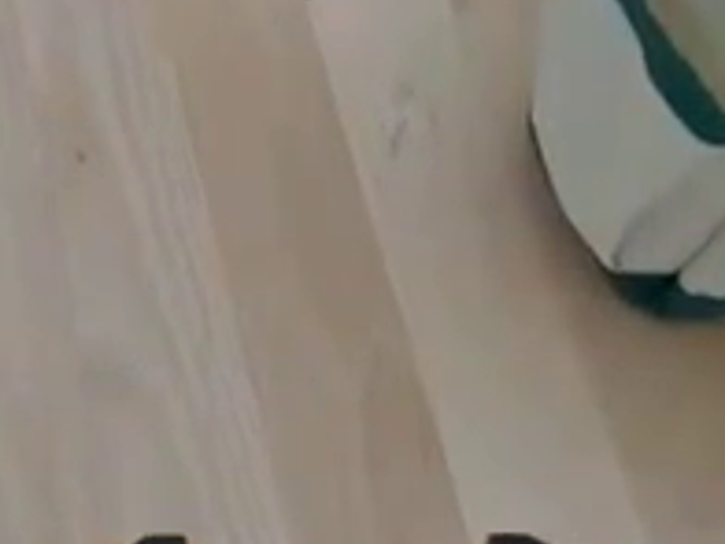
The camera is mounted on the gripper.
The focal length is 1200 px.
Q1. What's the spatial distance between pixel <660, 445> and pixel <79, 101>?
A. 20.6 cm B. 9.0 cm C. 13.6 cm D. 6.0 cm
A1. A. 20.6 cm

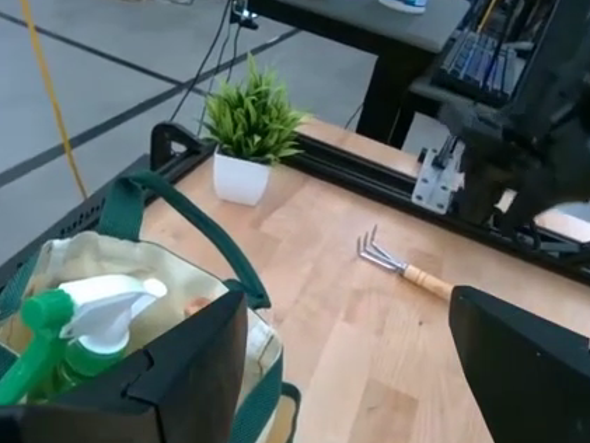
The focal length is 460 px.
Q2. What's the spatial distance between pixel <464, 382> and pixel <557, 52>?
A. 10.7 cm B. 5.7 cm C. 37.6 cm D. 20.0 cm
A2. C. 37.6 cm

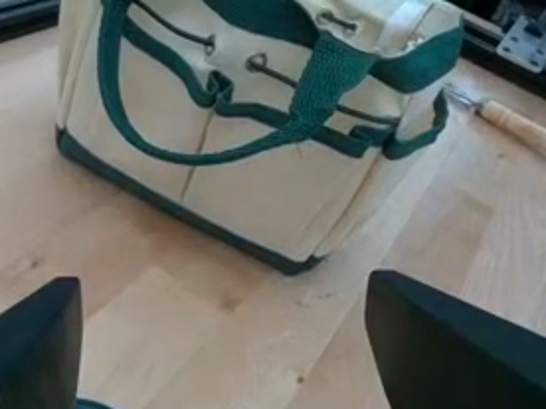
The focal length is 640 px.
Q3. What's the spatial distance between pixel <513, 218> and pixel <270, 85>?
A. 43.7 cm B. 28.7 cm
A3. B. 28.7 cm

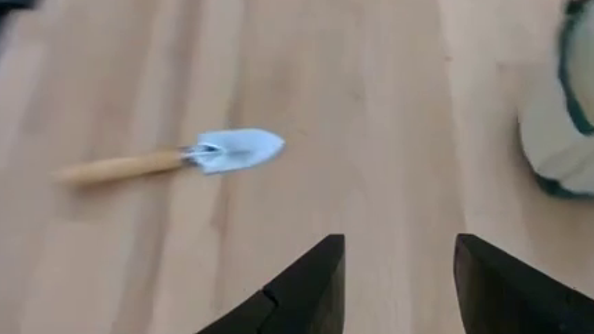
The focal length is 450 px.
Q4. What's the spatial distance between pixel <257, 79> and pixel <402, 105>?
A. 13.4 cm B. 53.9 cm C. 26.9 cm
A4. A. 13.4 cm

